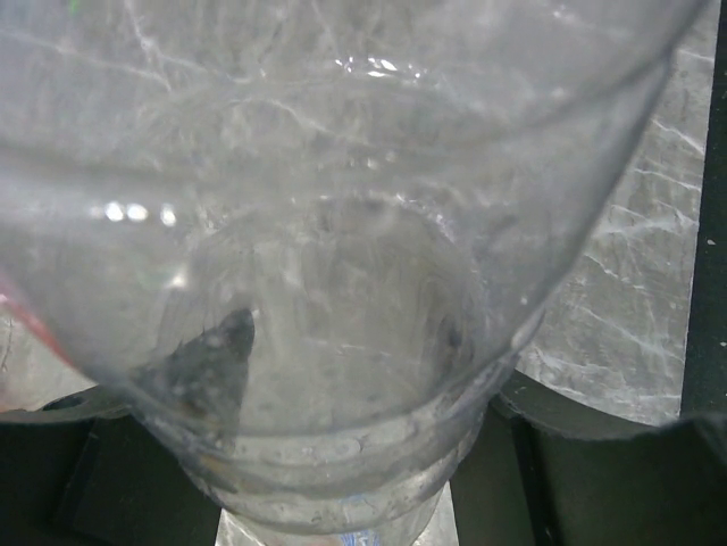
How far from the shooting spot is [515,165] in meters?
0.274

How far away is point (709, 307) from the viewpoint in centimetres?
22.6

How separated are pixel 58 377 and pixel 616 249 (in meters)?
0.424

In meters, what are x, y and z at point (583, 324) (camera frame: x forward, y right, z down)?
(0.241, 0.121, 0.027)

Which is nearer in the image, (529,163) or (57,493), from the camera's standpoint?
(57,493)

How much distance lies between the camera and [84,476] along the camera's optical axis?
2.47 inches

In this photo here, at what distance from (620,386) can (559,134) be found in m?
0.149

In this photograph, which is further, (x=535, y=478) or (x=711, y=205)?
(x=711, y=205)

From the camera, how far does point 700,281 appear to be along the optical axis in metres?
0.229

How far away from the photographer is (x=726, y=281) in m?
0.226

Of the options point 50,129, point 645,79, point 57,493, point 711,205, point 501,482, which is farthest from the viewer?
point 50,129

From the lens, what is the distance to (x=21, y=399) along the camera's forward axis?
1.238 feet

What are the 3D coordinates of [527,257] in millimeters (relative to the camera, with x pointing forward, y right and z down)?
(265, 99, -11)

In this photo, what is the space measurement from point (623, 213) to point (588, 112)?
6.7 cm

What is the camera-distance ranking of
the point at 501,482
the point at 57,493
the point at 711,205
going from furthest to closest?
the point at 711,205 → the point at 501,482 → the point at 57,493

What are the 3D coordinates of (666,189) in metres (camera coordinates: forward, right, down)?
(0.239, 0.165, -0.047)

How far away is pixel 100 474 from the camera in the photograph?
0.218 feet

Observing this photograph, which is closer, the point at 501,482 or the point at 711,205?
the point at 501,482

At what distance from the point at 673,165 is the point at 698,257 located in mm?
52

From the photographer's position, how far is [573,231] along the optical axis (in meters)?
0.262

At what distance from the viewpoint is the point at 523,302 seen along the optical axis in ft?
0.870

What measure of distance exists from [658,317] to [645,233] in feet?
0.149

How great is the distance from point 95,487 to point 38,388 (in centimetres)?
39.2
